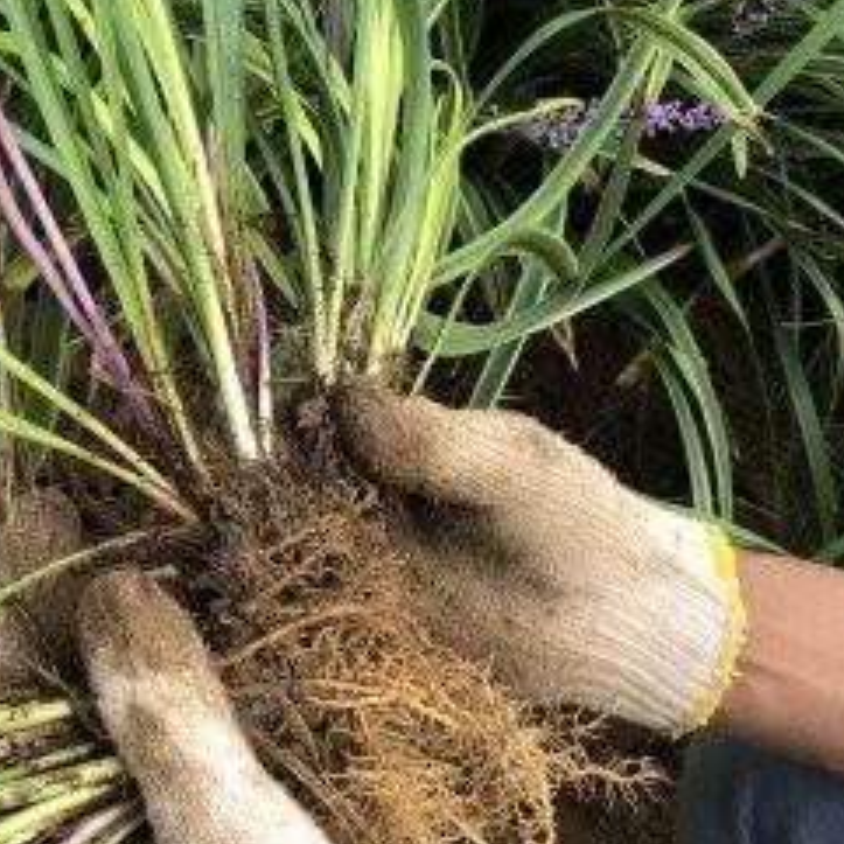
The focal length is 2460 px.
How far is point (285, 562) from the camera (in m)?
0.80
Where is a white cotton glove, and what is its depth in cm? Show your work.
Pixel: (551, 562)
Edges: (334, 400), (723, 688)
Size in the image = √((723 - 334)² + (688 - 400)²) = 484 px
True size ≈ 15.7 cm
Distance = focal length · true size / size in the image = 2460 · 15.7 / 484 = 79.8 cm
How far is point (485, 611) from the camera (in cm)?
81.6
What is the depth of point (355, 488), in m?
0.81
